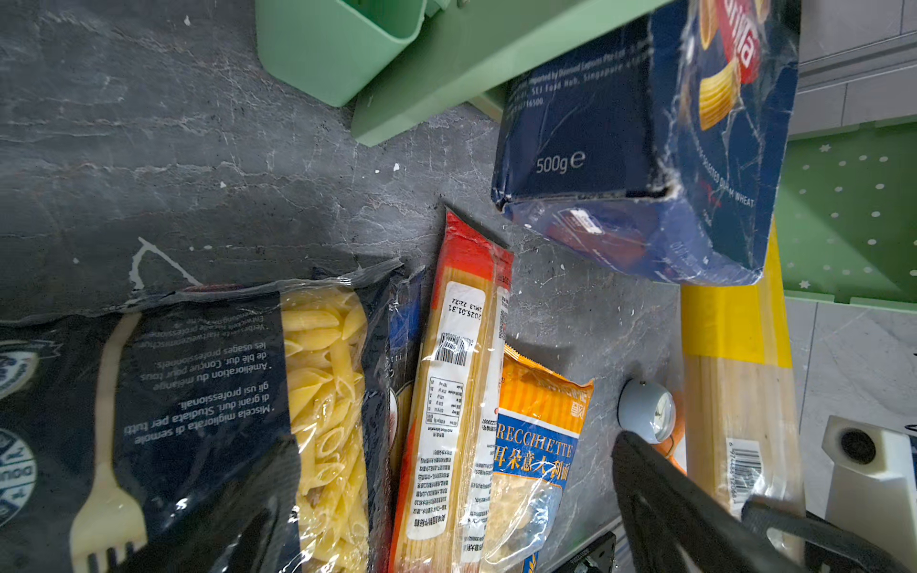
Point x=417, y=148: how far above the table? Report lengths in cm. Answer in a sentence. Measured up from the table, point x=417, y=148 is at 0.0 centimetres.
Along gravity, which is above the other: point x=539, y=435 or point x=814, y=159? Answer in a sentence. The one that's higher is point x=814, y=159.
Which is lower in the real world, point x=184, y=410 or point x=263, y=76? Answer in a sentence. The one that's lower is point x=263, y=76.
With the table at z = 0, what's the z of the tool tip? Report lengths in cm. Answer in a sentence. The fingertips are 16.2 centimetres off the table.
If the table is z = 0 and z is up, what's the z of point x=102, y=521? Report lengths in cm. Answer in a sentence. Measured up from the table, point x=102, y=521 is at 8.4 centimetres.
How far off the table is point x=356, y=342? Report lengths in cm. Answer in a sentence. Measured up from the table, point x=356, y=342 is at 8.0 centimetres.
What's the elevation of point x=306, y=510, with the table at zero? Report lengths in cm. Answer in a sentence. Point x=306, y=510 is 8.8 centimetres above the table.
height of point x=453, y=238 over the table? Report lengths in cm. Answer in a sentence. Point x=453, y=238 is 2.0 centimetres above the table.
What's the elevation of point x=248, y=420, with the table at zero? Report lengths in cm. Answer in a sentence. Point x=248, y=420 is 8.7 centimetres above the table.
